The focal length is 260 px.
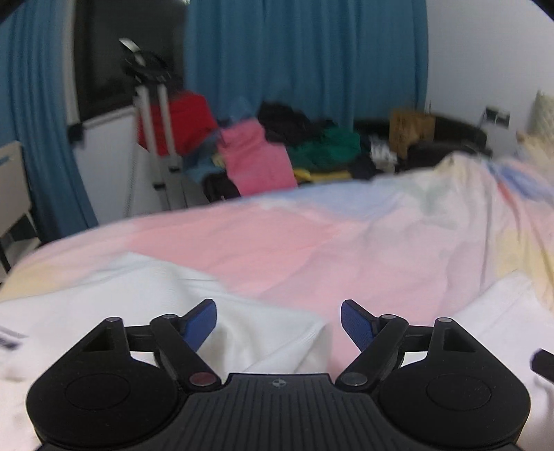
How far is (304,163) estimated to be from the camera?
108.9 cm

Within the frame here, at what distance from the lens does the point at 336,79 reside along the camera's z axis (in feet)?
4.467

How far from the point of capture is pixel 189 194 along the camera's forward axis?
1277mm

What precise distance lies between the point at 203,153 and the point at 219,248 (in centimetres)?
106.2

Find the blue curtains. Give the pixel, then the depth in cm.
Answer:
(305, 56), 125.1 cm

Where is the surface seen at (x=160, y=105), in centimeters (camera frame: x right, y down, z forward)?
(-52.9, -61.3, 95.3)

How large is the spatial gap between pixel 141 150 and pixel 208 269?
4.755 feet

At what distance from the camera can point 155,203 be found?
62.84 inches

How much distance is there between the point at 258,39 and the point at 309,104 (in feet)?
1.675

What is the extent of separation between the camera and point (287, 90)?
1.356m

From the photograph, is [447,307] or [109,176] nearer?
[447,307]

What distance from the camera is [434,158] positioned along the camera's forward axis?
0.938 meters

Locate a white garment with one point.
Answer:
(145, 295)

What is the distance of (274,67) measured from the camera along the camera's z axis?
1.265m

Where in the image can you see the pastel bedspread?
(311, 239)

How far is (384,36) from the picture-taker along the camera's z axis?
1.223m

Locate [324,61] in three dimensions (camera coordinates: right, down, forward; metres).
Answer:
(0.270, -1.092, 1.271)

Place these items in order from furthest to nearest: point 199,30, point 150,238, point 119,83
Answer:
point 119,83 → point 199,30 → point 150,238

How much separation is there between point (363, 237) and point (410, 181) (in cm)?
27.6

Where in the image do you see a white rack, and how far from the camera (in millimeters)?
(152, 138), 877 millimeters

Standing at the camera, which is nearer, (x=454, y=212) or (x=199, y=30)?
(x=454, y=212)
